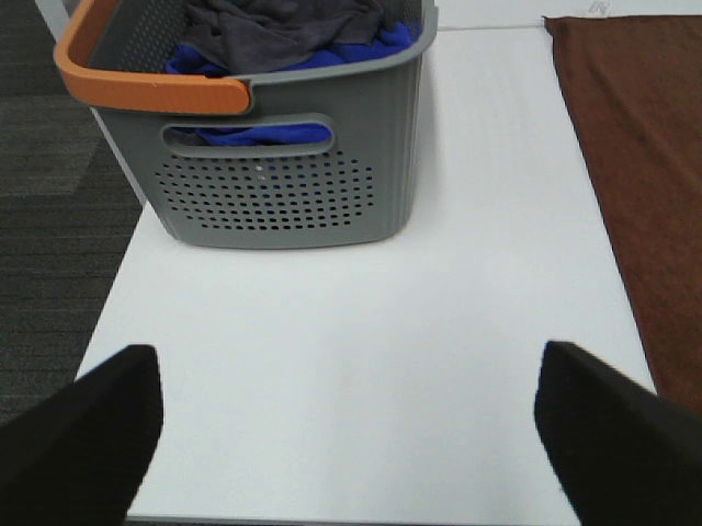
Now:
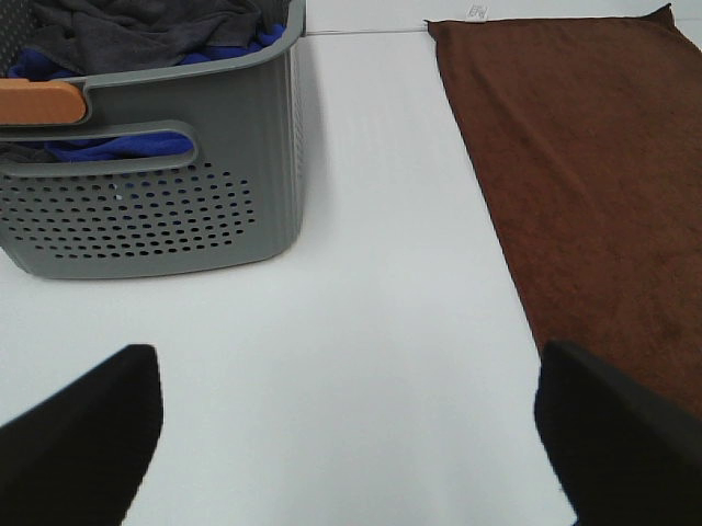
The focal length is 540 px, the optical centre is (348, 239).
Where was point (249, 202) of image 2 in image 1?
[370, 187]
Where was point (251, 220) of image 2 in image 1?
[370, 204]
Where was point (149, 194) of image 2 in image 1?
[287, 176]
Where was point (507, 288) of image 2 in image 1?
[614, 284]
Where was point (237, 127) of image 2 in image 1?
[369, 120]
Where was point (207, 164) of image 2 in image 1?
[339, 152]
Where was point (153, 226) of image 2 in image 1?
[285, 204]
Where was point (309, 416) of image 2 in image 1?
[415, 384]
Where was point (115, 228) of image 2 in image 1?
[254, 204]
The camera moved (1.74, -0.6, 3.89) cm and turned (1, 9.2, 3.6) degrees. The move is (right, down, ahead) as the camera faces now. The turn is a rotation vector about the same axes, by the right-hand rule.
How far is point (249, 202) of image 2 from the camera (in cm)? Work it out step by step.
Same point in image 1: (370, 187)
Lens distortion: small
Without the rotation = (370, 187) rotated by (-1, -9.2, -3.6) degrees = (280, 198)
Shift in x = 280 - 249 = 31 px
Pixels from centre = 280 - 348 = -68 px
Depth = (focal length · move right - pixels from centre · move ahead) / shift = (540 · 1.74 - (-68) · 3.89) / 31 = (939.6 - (-264.52)) / 31 = 1204.12 / 31 = 38.8 cm
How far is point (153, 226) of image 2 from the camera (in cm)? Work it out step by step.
Same point in image 1: (285, 204)
Lens distortion: small
Without the rotation = (285, 204) rotated by (-1, -9.2, -3.6) degrees = (193, 219)
Shift in x = 193 - 153 = 40 px
Pixels from centre = 193 - 348 = -155 px
Depth = (focal length · move right - pixels from centre · move ahead) / shift = (540 · 1.74 - (-155) · 3.89) / 40 = (939.6 - (-602.95)) / 40 = 1542.55 / 40 = 38.6 cm
